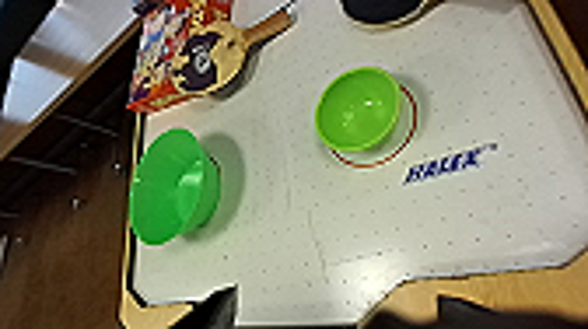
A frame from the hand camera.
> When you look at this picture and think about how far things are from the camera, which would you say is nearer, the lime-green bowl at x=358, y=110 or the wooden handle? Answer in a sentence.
Of the lime-green bowl at x=358, y=110 and the wooden handle, the one in front from the camera's view is the lime-green bowl.
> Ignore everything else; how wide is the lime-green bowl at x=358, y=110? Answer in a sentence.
The width across the lime-green bowl at x=358, y=110 works out to 10.3 cm.
